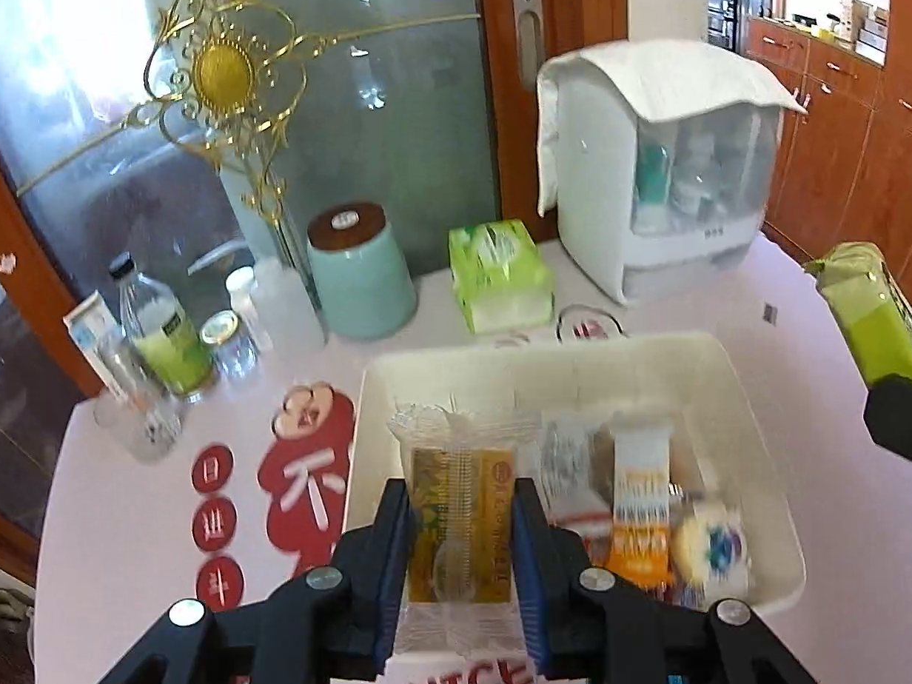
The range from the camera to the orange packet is 30.2 cm.
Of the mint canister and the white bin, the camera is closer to the white bin.
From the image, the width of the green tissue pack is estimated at 11.1 cm.
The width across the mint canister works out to 10.3 cm.
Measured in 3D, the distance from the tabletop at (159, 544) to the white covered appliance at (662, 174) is 65.4 cm.
